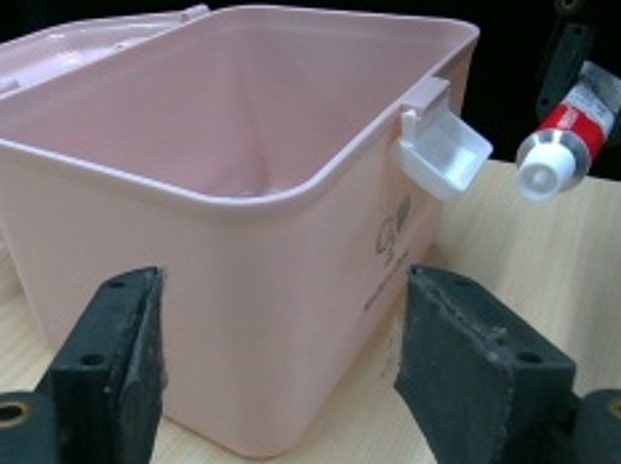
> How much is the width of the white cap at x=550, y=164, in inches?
0.6 in
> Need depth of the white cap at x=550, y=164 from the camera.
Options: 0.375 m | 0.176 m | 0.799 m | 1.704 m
0.176 m
